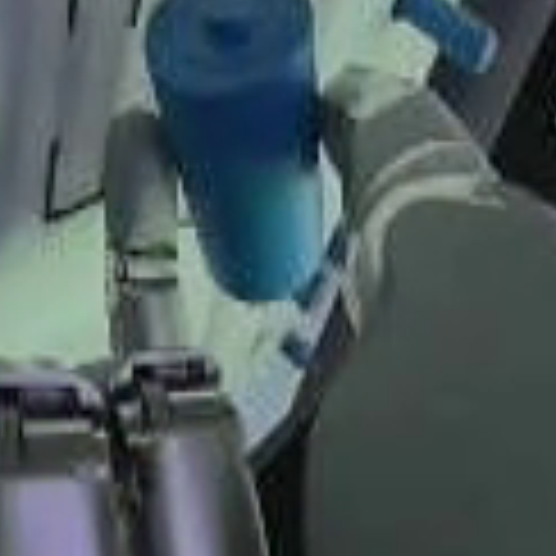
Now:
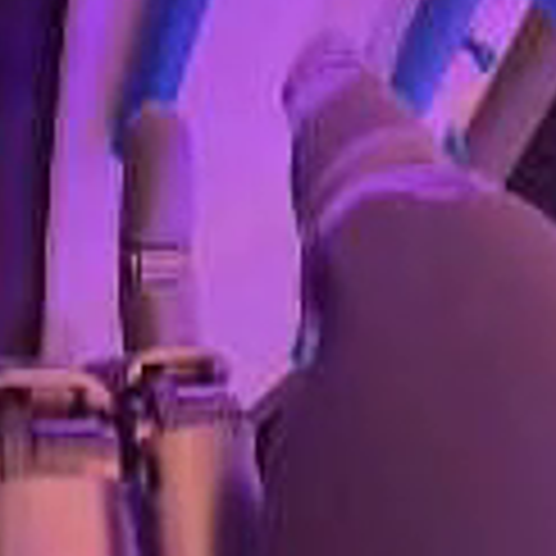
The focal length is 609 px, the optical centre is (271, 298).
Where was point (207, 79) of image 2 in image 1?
out of view
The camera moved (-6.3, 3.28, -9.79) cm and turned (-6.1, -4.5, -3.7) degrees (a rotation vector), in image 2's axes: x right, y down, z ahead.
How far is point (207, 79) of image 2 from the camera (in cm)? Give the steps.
Same point in image 1: out of view, so can't triangulate
Estimated depth ≈ 19.0 cm
